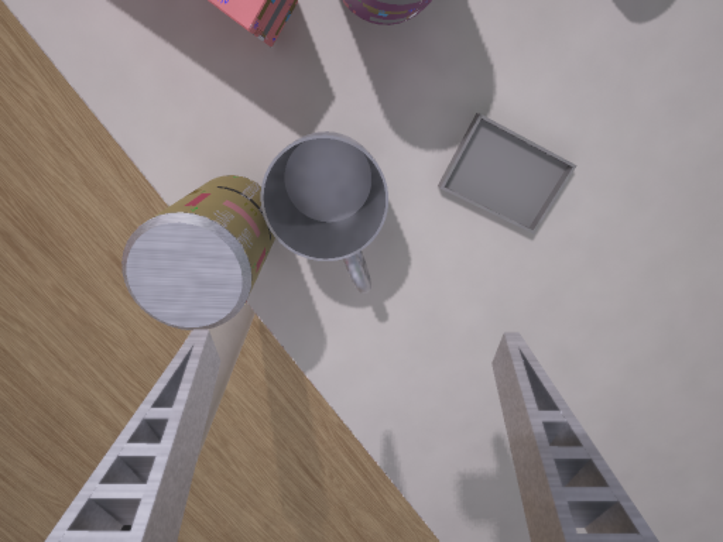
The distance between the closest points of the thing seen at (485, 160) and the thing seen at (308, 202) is 0.05 m.
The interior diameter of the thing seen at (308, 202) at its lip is 0.07 m.
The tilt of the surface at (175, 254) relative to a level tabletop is 0°.
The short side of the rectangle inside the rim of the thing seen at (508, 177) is 0.05 m.
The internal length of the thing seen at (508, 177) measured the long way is 0.08 m.
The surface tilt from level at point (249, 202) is 90°.
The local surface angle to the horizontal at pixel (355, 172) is 0°.
